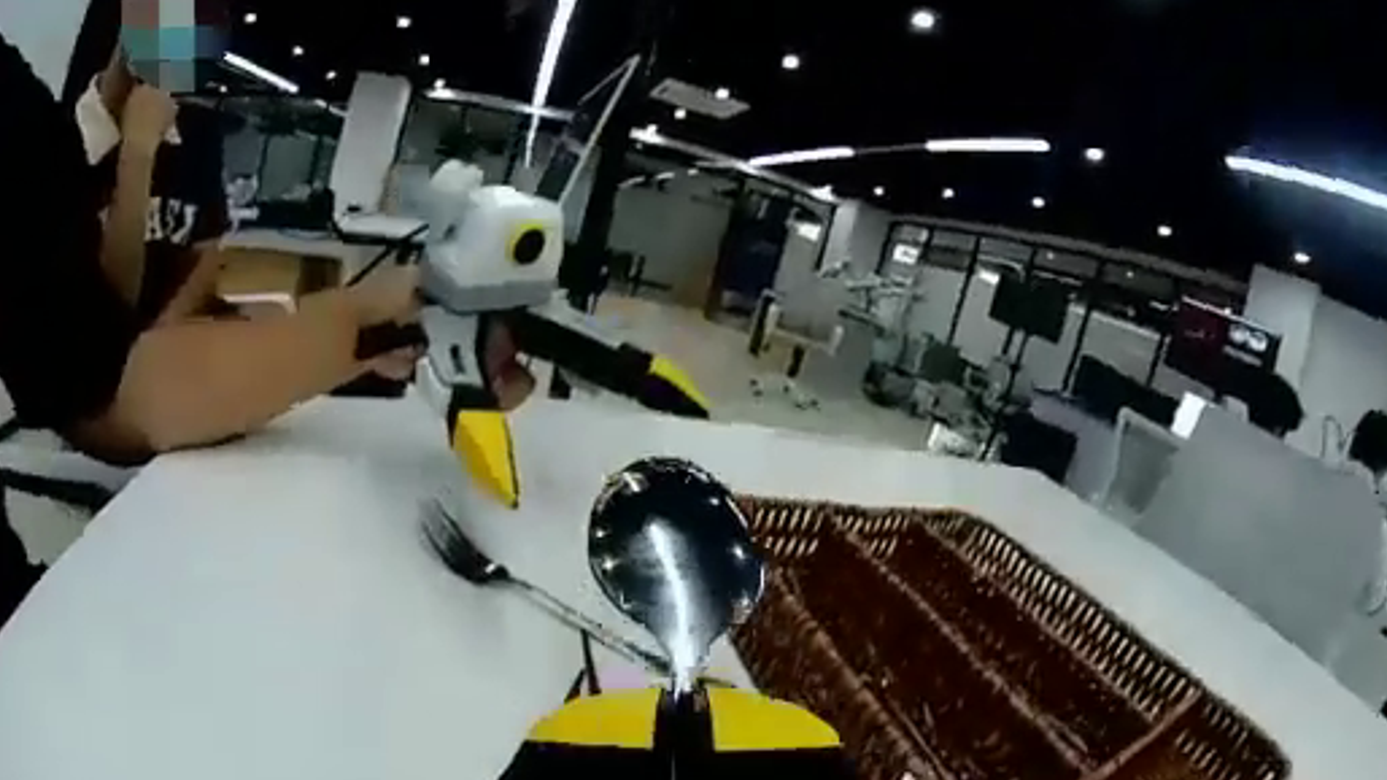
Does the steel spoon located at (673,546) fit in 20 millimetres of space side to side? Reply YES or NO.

NO

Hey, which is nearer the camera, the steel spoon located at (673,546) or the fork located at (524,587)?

In the comparison between the steel spoon located at (673,546) and the fork located at (524,587), the closer to the camera is the steel spoon.

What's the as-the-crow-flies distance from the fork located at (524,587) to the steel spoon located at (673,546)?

The segment joining the fork located at (524,587) and the steel spoon located at (673,546) has a length of 181 millimetres.

